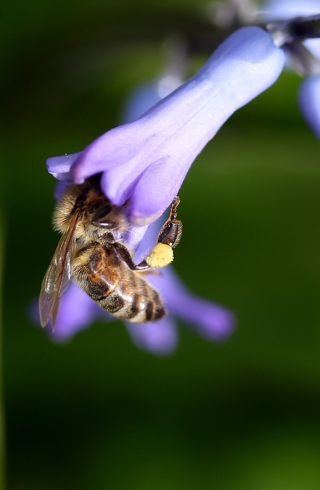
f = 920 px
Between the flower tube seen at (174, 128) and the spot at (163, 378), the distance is four centimetres.
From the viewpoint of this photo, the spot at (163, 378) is ten centimetres away.
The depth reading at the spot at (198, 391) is ten centimetres.
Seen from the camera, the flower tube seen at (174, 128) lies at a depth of seven centimetres.
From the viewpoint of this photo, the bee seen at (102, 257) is seven centimetres away.
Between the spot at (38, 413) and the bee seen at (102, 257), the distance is three centimetres.
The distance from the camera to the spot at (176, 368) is ten centimetres.
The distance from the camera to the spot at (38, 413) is ten centimetres.
